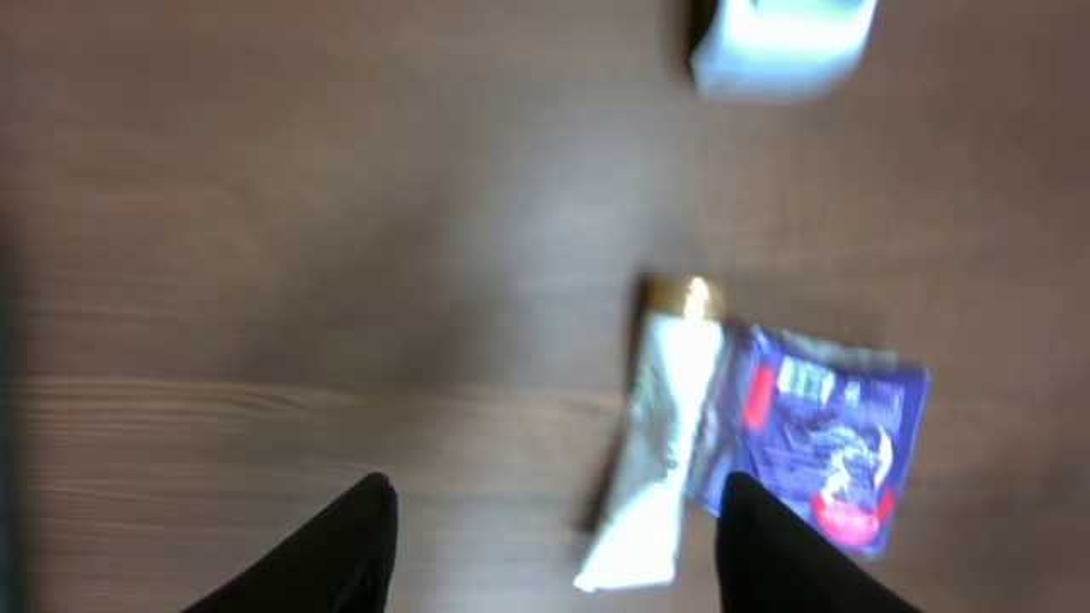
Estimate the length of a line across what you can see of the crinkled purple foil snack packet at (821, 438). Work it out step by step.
Real size ≈ 13.4 cm
Edge pixels: (709, 407), (909, 463)
Size in pixels = sqrt((909 - 709)^2 + (463 - 407)^2) = 208 px
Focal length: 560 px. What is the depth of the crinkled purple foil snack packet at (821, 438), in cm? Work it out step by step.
Depth = focal length * real size / size in pixels = 560 * 13.4 / 208 = 36.1 cm
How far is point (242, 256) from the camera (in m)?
0.342
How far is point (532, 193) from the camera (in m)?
0.360
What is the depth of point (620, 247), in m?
0.371
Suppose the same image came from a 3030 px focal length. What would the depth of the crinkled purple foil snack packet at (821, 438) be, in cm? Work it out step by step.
Depth = focal length * real size / size in pixels = 3030 * 13.4 / 208 = 195.2 cm
